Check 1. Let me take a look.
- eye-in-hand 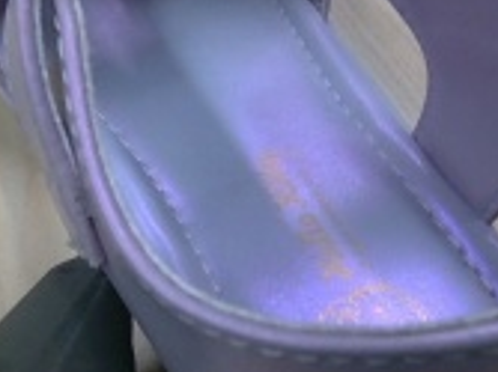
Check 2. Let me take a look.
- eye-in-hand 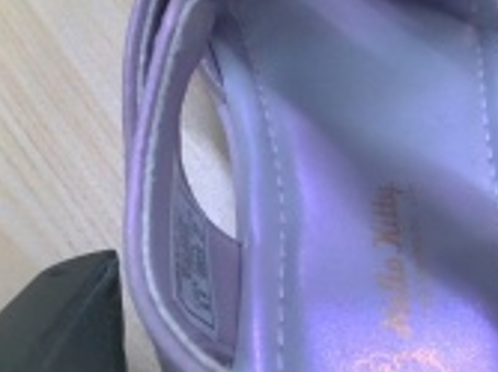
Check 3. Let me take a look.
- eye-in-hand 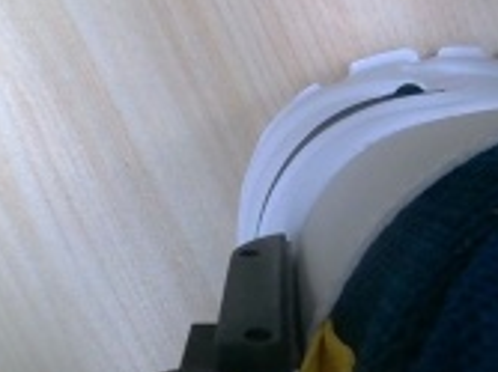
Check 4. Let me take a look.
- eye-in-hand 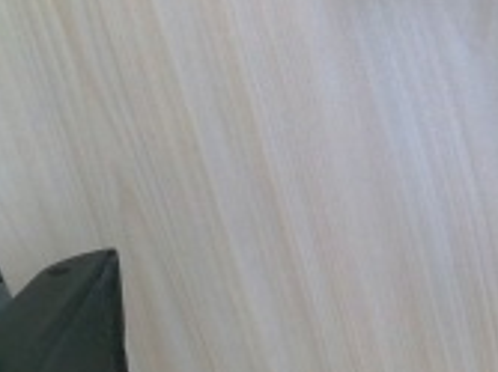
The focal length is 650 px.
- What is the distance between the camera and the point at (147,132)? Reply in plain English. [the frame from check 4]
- 30.0cm.
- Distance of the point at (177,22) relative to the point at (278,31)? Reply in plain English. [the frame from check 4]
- 4.4cm or so.
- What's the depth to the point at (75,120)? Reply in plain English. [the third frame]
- The point at (75,120) sits about 16.2cm away.
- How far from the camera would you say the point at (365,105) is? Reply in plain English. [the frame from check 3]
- The point at (365,105) sits about 12.3cm away.
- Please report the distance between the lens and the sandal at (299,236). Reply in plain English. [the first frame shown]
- Approximately 10.1cm.
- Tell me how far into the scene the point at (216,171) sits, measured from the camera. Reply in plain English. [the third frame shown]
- 15.7cm or so.
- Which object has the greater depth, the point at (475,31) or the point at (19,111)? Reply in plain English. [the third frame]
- The point at (19,111) is deeper.
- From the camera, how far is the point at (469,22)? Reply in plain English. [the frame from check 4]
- Its depth is about 28.6cm.
